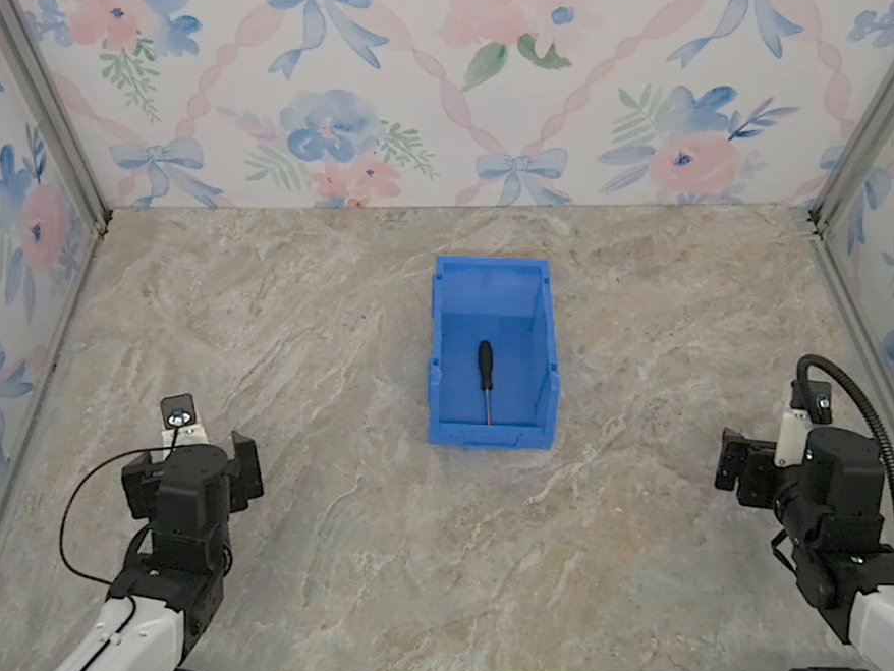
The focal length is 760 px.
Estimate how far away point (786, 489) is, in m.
0.750
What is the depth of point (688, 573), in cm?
87.0
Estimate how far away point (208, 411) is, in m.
1.001
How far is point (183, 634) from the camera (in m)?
0.615
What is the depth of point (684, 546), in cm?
89.3
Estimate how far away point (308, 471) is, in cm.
94.9
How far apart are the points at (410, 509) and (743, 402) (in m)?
0.467
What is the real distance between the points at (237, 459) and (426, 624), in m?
0.279
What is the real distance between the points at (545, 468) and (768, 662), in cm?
31.0
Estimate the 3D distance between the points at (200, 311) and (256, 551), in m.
0.373
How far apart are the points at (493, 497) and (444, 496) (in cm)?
6.0
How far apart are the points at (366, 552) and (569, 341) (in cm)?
40.7
